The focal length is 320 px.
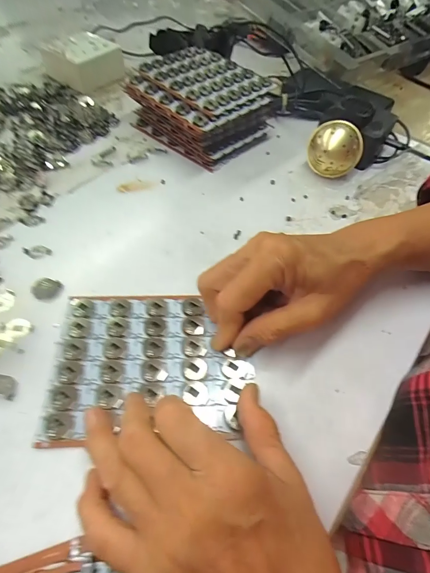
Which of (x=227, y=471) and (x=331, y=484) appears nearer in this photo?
(x=227, y=471)

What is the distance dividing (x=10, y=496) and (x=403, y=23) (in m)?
0.788

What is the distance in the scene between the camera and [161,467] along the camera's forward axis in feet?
0.541

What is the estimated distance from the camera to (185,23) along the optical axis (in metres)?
0.616

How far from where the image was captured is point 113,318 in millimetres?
263

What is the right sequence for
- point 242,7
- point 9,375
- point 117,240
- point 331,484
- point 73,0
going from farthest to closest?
point 73,0 > point 242,7 > point 117,240 > point 9,375 > point 331,484

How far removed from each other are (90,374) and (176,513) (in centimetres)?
12.0

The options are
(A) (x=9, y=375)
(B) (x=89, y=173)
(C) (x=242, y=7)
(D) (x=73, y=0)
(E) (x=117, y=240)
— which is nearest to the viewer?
(A) (x=9, y=375)

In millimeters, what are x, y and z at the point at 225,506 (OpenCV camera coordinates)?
(5, 101, 147)

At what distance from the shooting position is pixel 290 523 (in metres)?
0.154

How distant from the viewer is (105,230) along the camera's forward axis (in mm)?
325

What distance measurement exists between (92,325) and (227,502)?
16.7cm

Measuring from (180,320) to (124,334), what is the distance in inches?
1.82

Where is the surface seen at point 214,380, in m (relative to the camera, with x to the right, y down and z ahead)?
(0.000, 0.070, 0.241)

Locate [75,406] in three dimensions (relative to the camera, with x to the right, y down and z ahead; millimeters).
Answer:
(-96, 83, 223)

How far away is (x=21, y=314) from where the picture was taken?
0.265 meters

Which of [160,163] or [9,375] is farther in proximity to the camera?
[160,163]

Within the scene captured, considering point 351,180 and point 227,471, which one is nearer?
point 227,471

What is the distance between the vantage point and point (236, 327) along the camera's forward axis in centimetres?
23.2

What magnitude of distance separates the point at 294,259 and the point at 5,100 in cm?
47.0

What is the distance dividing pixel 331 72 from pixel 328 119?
0.146 metres

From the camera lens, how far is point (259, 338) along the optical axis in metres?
0.237

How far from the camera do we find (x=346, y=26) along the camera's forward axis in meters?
0.510
